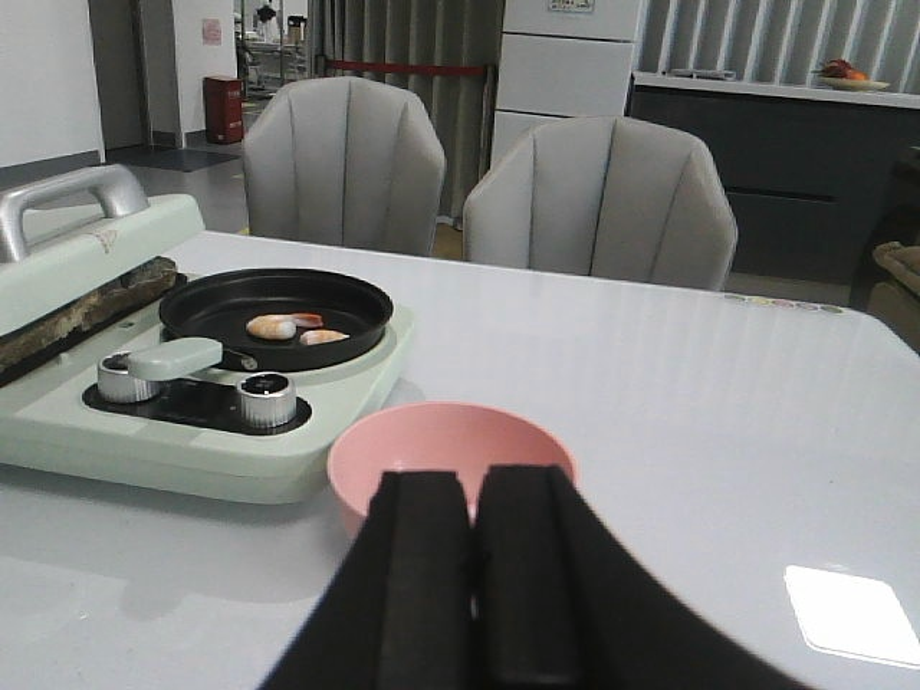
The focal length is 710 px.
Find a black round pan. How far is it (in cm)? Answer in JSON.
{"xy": [216, 305], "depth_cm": 55.6}
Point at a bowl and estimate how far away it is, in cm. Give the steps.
Position in the image: (454, 437)
Opposite edges: (330, 477), (560, 444)
Span in the image = √((560 − 330)² + (477 − 444)²) = 232 px
True span ≈ 13.4 cm
Depth = focal length × true span ÷ span in the image = 710 × 13.4 ÷ 232 = 41.0 cm
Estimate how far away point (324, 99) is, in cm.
178.2
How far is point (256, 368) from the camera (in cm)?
45.6
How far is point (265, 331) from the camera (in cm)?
51.4
